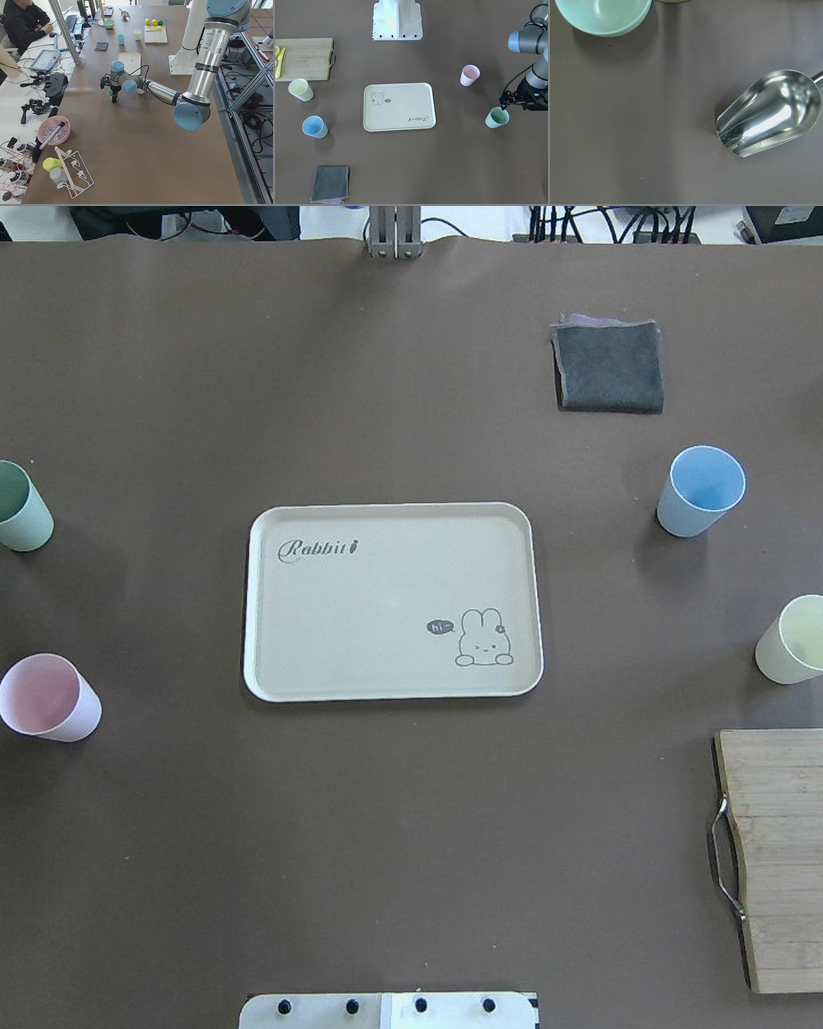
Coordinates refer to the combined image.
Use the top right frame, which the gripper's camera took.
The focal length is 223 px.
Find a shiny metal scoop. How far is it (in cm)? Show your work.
Pixel: (769, 112)
Edges: (769, 73), (795, 137)
Apparent size = √((795 - 769)² + (137 - 73)²) = 69 px
Actual size ≈ 10.0 cm
Depth = focal length × actual size / apparent size = 223 × 10.0 / 69 = 32.3 cm
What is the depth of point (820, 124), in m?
0.344
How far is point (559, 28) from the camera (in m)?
0.353
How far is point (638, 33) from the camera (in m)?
0.350
